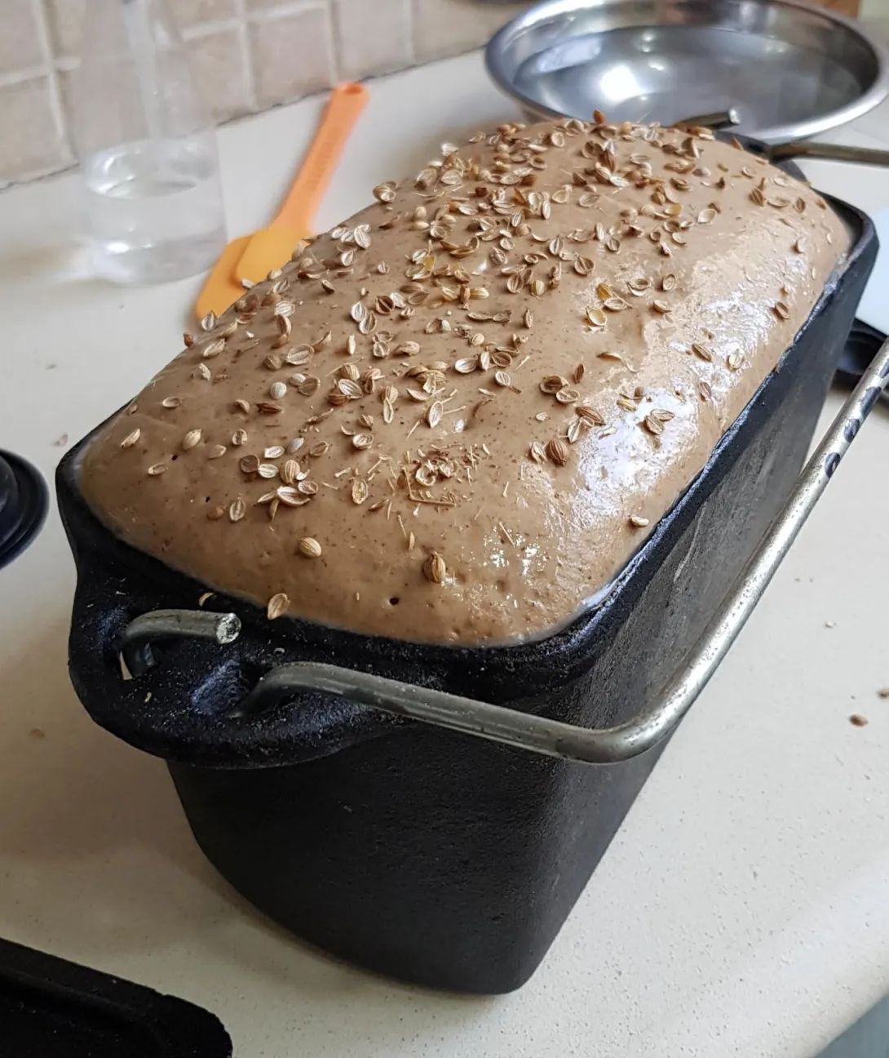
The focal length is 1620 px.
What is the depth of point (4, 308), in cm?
71.8
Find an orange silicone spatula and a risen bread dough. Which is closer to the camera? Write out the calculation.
Orange silicone spatula: pixel (304, 188), depth ≈ 78.7 cm
Risen bread dough: pixel (472, 381), depth ≈ 44.1 cm
Comparison: 44.1 < 78.7
Closer to the camera: risen bread dough
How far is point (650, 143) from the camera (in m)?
0.538
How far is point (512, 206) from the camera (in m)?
0.502
